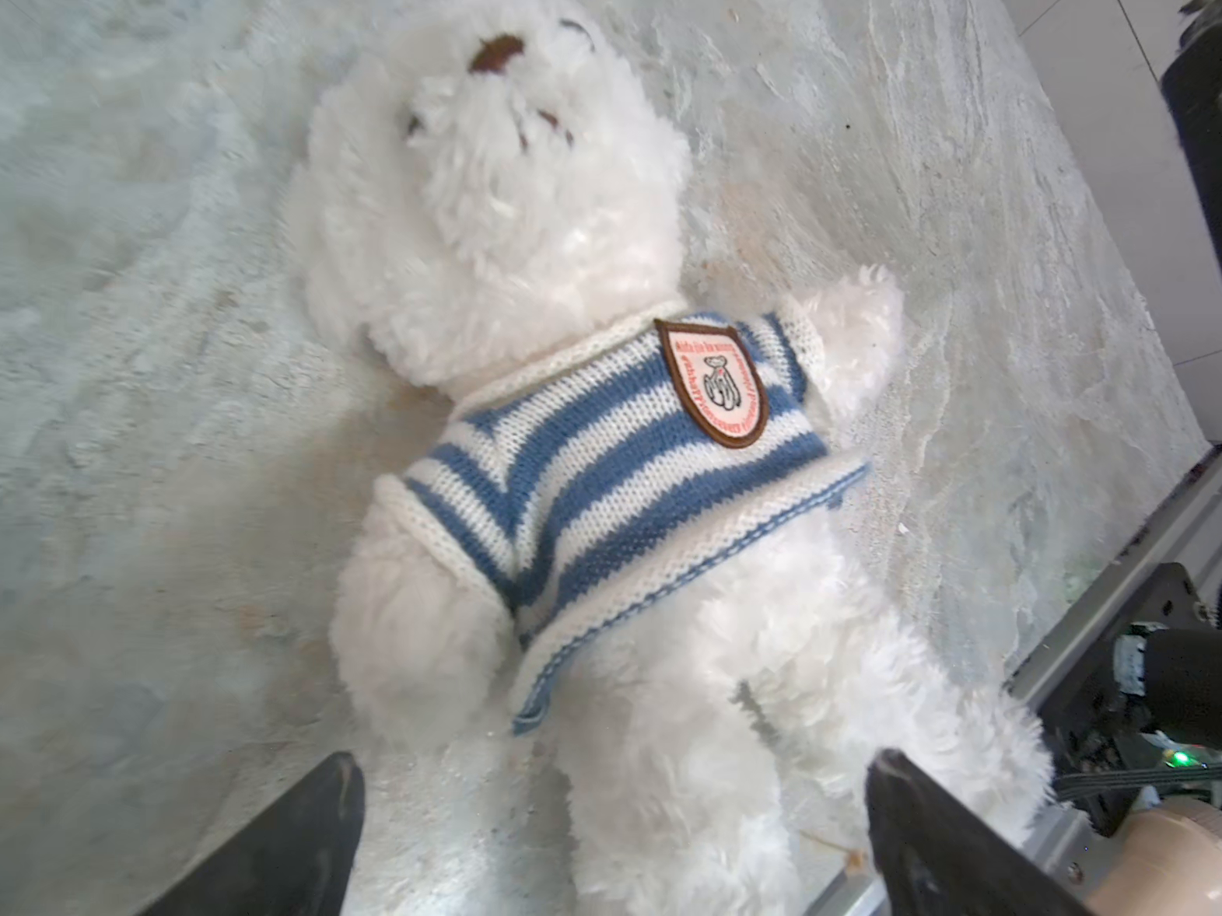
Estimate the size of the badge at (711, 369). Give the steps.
Physical span ≈ 3.6 cm
Endpoints: (693, 324), (743, 446)
Span in pixels = √((743 - 693)² + (446 - 324)²) = 132 px
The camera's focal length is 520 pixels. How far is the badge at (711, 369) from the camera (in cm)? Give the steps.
Depth = focal length · physical span / span in pixels = 520 · 3.6 / 132 = 14.2 cm
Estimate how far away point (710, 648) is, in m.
0.14
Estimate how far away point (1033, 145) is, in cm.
43.5
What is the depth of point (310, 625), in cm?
17.4
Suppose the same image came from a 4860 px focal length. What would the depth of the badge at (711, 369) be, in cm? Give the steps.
Depth = focal length · physical span / span in pixels = 4860 · 3.6 / 132 = 132.5 cm
